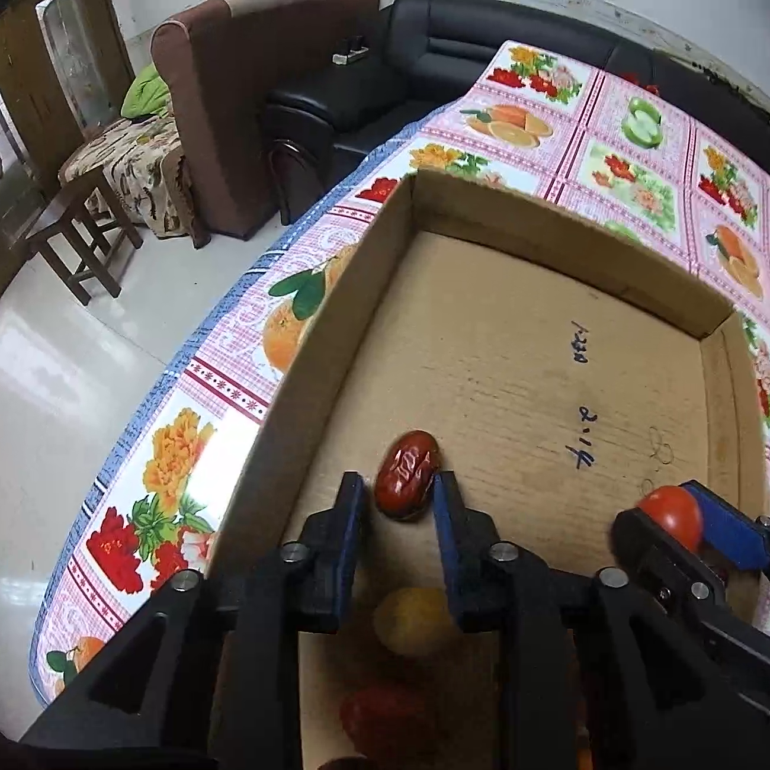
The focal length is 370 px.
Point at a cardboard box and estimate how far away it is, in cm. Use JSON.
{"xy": [475, 202], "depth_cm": 16.1}
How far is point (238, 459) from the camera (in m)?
0.134
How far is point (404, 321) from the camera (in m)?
0.161
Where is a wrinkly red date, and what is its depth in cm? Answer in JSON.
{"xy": [407, 483], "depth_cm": 11.2}
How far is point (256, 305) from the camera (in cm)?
16.6
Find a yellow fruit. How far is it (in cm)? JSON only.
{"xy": [413, 619], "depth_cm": 9.3}
